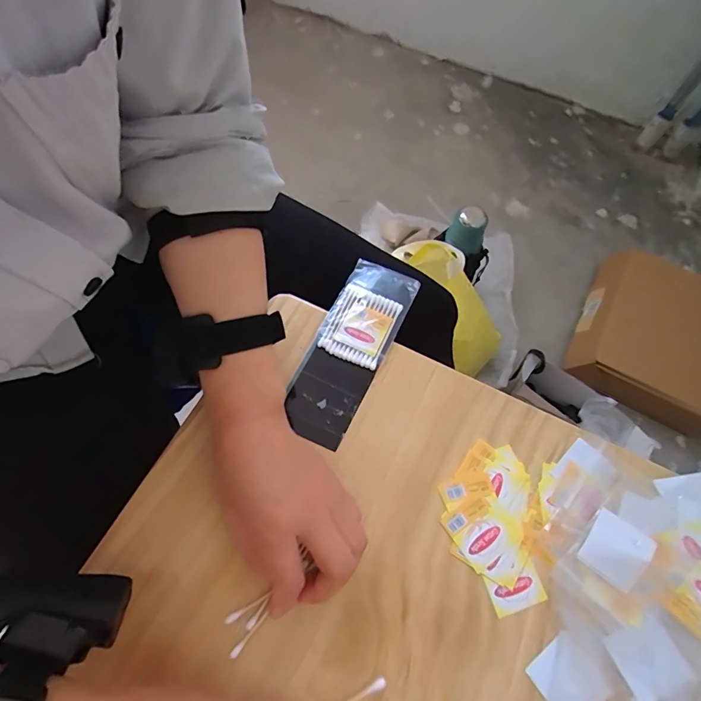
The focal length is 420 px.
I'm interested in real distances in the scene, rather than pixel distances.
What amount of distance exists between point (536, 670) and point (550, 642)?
20mm

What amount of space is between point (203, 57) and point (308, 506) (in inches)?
10.36

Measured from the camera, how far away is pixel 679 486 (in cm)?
33.2

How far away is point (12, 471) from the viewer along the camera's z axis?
333 mm

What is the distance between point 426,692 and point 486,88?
176.4 cm

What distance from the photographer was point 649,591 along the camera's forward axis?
29.0cm

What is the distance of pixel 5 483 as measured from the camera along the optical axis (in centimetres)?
32.8

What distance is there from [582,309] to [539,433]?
87.2cm

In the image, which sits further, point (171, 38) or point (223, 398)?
point (223, 398)

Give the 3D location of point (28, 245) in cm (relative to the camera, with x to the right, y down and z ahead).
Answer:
(-15.7, -5.1, 20.5)

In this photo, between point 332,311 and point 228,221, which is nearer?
point 228,221

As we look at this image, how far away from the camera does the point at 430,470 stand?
330 millimetres

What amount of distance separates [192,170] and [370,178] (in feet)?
3.705

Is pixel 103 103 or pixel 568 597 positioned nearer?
pixel 103 103

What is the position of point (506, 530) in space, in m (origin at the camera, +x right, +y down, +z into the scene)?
(0.115, 0.133, 0.312)

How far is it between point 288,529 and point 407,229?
37.10 inches

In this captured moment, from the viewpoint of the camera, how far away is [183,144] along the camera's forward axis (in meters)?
0.252

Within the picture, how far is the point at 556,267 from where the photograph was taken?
3.621ft

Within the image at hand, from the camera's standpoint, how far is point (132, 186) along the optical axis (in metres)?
0.256

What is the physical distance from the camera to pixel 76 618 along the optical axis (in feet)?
0.737

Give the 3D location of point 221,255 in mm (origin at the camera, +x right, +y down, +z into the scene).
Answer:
(-83, -61, 269)

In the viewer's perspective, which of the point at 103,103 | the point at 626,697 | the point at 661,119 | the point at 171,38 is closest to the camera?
the point at 103,103

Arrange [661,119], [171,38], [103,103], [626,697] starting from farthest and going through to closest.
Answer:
[661,119]
[626,697]
[171,38]
[103,103]
